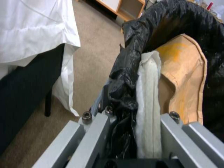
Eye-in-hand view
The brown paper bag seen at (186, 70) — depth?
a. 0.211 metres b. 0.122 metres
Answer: b
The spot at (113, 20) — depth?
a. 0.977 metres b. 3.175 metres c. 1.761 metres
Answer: c
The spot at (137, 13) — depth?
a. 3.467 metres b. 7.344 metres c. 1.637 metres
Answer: c
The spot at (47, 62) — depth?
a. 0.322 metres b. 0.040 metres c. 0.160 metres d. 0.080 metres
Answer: a
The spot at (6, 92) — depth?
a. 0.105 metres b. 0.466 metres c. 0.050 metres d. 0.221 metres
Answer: d
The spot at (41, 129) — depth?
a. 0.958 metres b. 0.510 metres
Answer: b
